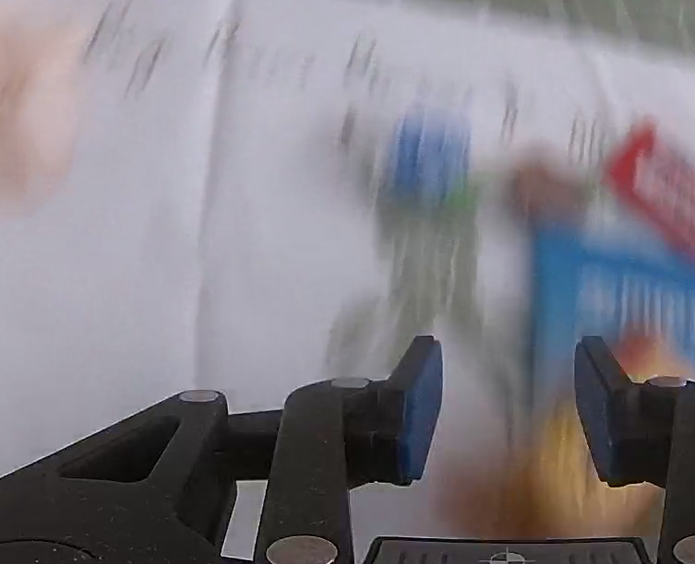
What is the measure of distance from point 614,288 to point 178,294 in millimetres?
153

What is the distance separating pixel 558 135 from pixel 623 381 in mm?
203

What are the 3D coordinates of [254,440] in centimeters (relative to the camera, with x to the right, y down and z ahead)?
(-1.4, 2.3, 9.6)

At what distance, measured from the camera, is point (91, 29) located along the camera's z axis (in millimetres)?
256

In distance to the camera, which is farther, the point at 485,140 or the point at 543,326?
the point at 485,140

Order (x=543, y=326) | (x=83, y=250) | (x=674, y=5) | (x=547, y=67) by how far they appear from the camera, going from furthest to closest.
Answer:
(x=674, y=5) > (x=547, y=67) > (x=543, y=326) > (x=83, y=250)

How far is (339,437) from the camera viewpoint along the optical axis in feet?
0.296

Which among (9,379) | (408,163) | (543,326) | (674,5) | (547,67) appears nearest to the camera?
(9,379)

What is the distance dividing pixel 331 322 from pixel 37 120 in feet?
0.401

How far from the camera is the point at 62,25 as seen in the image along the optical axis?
0.832 ft

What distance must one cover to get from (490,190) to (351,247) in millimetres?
66

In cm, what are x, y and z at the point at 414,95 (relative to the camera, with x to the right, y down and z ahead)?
(2.7, -7.8, 28.2)

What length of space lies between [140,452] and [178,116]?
0.182 m

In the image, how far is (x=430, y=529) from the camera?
19.5 centimetres

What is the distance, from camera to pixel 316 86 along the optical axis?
0.271m

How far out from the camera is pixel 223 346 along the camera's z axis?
0.690 ft

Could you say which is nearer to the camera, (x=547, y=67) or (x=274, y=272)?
(x=274, y=272)

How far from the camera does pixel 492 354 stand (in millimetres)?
229

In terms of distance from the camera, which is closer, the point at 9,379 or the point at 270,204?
the point at 9,379

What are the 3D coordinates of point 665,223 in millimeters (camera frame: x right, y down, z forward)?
(136, -24, 275)

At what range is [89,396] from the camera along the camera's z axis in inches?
7.56

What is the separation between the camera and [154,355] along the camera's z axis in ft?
0.666

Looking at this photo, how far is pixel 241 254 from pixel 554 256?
11.4 centimetres
